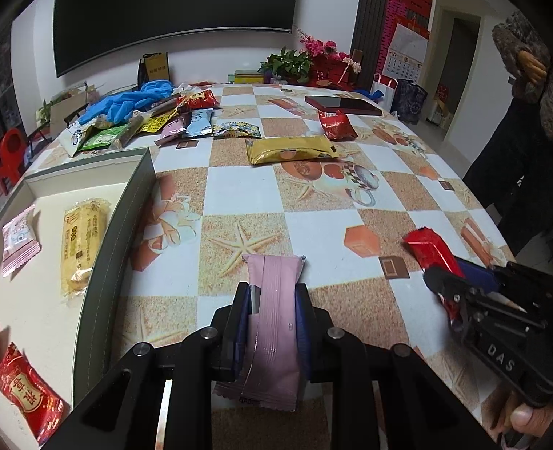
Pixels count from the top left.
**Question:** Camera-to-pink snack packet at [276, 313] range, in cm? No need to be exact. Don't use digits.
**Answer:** Ten centimetres.

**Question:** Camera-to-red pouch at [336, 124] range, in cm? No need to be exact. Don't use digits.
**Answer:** Twenty-four centimetres.

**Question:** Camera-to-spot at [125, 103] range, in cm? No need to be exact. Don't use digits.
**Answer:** Twenty-five centimetres.

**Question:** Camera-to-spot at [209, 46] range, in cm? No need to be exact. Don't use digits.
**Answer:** Ninety-nine centimetres.

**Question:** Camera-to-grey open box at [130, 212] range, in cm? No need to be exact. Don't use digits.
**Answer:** Twelve centimetres.

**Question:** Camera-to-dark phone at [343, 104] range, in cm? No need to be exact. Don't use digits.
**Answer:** Thirty-four centimetres.

